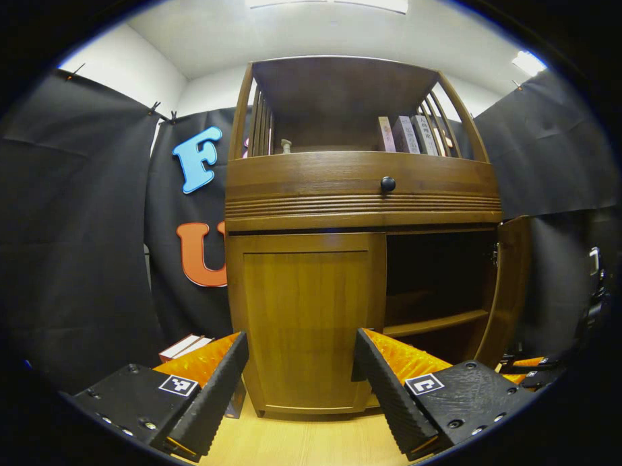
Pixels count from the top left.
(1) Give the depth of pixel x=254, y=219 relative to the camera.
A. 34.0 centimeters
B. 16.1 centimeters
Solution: A. 34.0 centimeters
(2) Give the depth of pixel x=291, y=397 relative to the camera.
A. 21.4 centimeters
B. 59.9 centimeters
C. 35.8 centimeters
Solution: C. 35.8 centimeters
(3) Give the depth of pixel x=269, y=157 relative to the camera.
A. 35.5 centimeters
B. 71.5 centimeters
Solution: A. 35.5 centimeters
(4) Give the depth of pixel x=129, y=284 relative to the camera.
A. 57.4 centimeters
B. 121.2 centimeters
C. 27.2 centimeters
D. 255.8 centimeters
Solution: A. 57.4 centimeters
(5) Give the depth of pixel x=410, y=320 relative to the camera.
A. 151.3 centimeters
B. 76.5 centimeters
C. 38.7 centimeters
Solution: C. 38.7 centimeters
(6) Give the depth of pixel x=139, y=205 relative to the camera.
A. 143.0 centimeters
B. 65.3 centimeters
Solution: B. 65.3 centimeters
